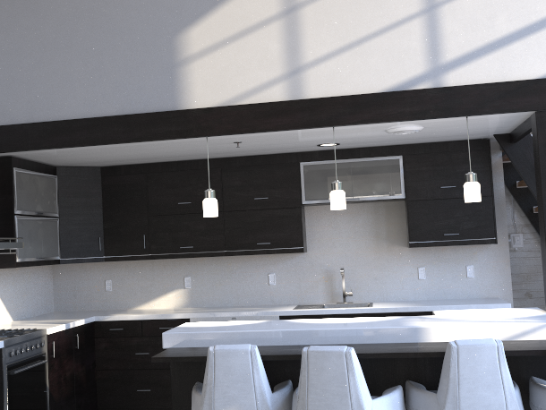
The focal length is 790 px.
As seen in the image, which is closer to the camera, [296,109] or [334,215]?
[296,109]

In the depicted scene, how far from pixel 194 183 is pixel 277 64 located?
2328mm

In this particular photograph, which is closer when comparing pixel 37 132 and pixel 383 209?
pixel 37 132

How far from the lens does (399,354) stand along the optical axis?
4.15 m

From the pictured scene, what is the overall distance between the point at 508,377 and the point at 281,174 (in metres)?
3.63

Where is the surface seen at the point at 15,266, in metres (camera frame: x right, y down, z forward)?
(-2.07, 0.50, 6.25)

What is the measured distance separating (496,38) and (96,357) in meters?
4.31

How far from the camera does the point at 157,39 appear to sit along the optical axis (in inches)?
212

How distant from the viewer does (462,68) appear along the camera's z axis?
513 centimetres

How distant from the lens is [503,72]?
5098mm

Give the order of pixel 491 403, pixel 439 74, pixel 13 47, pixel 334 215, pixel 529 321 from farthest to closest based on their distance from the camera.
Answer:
pixel 334 215
pixel 13 47
pixel 439 74
pixel 529 321
pixel 491 403

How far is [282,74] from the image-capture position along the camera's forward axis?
208 inches

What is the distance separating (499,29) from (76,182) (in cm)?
403

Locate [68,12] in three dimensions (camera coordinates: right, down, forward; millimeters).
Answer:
(-1444, -1358, 5489)

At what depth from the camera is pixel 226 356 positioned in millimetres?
4110

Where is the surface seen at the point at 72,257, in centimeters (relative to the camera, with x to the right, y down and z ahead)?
(-186, 49, 725)

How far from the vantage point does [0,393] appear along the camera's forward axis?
523 cm

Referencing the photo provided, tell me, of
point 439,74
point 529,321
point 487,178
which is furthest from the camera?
point 487,178

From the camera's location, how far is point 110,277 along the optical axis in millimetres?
7767

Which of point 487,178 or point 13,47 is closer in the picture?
point 13,47

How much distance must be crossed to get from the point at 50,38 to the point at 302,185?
8.89 ft

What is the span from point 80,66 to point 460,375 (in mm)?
3253

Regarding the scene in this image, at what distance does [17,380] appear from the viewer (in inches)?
216
